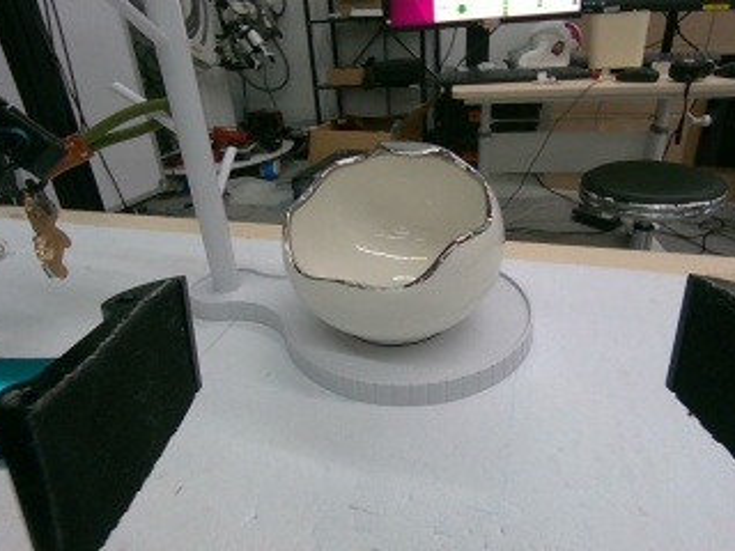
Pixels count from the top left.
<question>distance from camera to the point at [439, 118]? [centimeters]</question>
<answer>249 centimeters</answer>
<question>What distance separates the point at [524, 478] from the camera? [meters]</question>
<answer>0.23 meters</answer>
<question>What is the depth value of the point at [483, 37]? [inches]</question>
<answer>65 inches</answer>
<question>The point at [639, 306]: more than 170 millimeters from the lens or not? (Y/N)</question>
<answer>Y</answer>
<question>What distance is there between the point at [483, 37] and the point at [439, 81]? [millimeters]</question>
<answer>368 millimeters</answer>
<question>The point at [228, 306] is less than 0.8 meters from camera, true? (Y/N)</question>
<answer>Y</answer>
